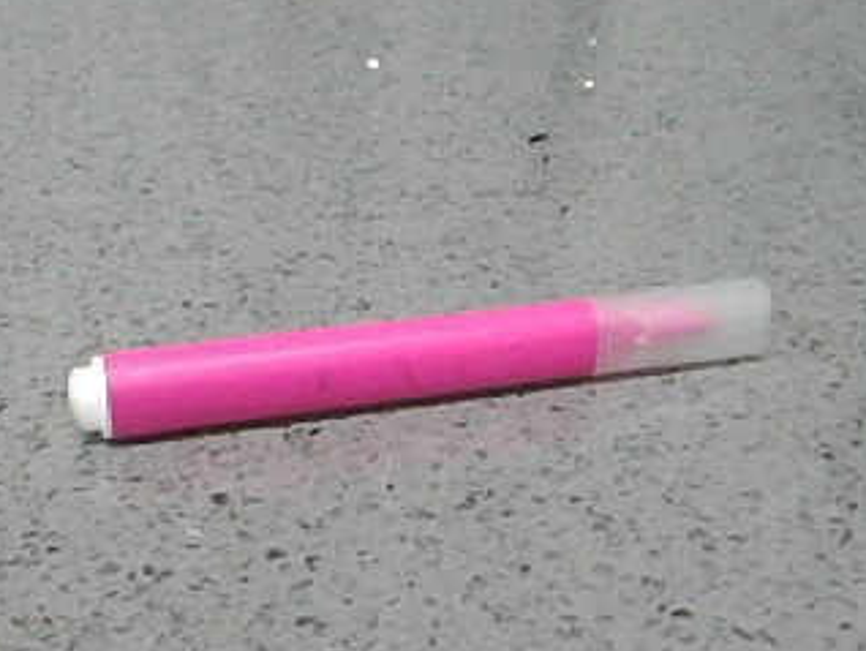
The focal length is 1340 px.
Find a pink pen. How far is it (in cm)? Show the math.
Pixel: (418, 355)
Edge pixels: (66, 403), (770, 322)
Span in pixels = √((770 - 66)² + (403 - 322)²) = 709 px
Actual span ≈ 13.6 cm
Depth = focal length · actual span / span in pixels = 1340 · 13.6 / 709 = 25.7 cm
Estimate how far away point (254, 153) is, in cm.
35.1
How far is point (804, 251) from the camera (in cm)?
29.9
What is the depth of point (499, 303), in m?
0.284
